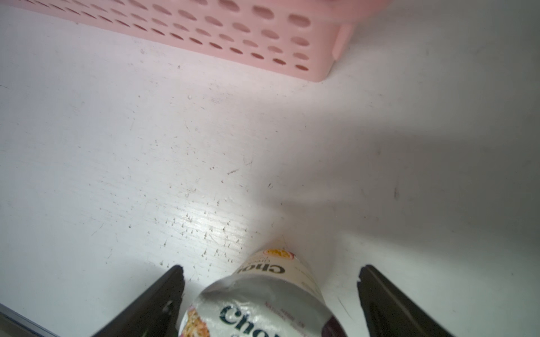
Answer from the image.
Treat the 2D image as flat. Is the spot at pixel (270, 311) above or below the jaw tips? Below.
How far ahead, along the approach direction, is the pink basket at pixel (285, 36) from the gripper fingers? 39 millimeters.
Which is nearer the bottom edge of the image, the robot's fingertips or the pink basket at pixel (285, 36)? The robot's fingertips.
